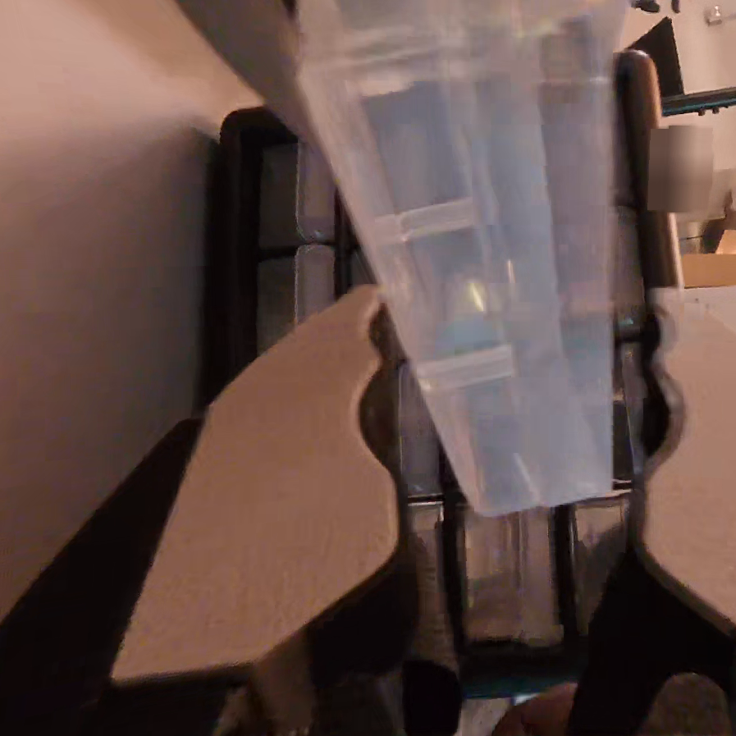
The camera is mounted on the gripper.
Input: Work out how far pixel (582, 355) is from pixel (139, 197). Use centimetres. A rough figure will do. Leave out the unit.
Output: 23
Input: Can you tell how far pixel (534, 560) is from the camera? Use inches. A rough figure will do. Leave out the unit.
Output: 10
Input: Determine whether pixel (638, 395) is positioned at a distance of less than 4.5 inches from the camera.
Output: no
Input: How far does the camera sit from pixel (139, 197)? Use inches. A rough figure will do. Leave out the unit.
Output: 12
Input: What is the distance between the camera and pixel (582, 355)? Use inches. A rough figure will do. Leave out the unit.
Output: 5
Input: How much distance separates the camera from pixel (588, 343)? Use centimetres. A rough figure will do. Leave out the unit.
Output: 12
